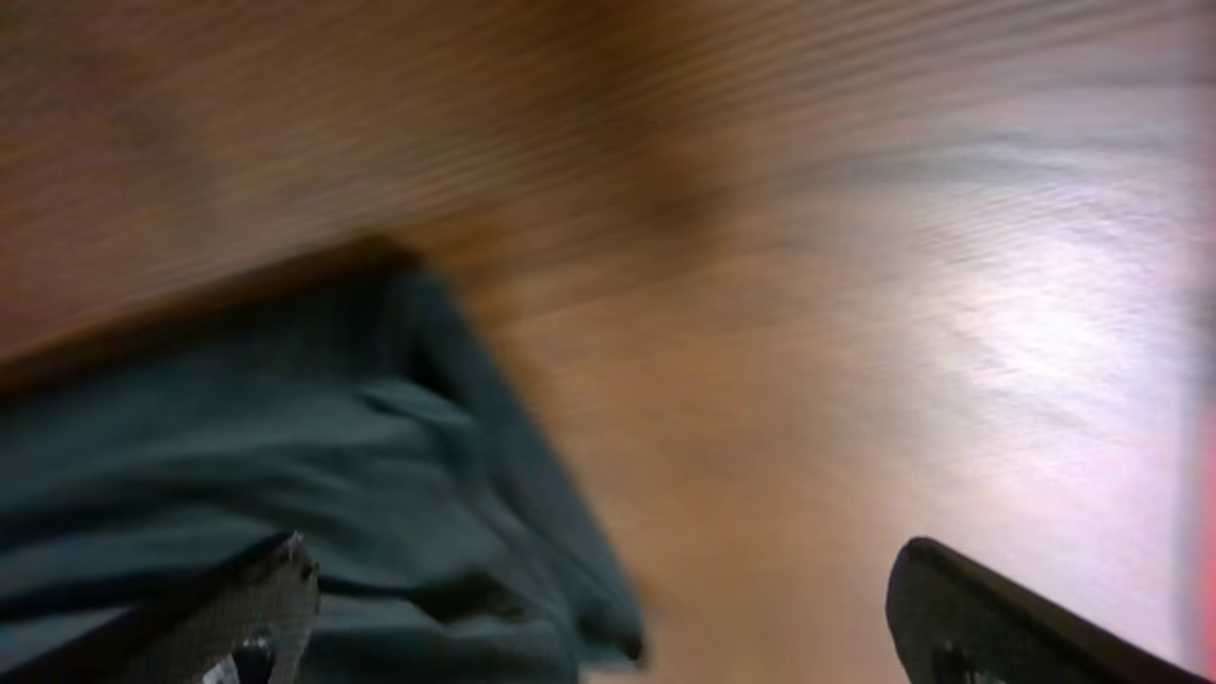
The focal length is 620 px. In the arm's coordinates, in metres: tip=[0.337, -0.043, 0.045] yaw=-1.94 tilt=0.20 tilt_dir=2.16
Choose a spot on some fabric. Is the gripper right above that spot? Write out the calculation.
Fabric: at (323, 420)
Where the gripper would land: (633, 349)
Offset right in the image ≈ -0.080 m
Offset up in the image ≈ -0.026 m
Image right, in the arm's axes = (cos(yaw), sin(yaw)) = (cos(-1.94), sin(-1.94)) = (-0.361, -0.933)
Image up, in the arm's axes = (-sin(yaw), cos(yaw)) = (0.933, -0.361)
Move = offset right × image right + offset up × image up = -0.080 × (-0.361, -0.933) + (-0.026) × (0.933, -0.361) = (0.005, 0.084) m
New position = tip + move = (0.337, -0.043) + (0.005, 0.084) = (0.342, 0.041) m
Length of the move = √(0.005² + 0.084²) = 0.084 m
Lined up (within 0.02 m)? 0.084 ≥ 0.02, so no
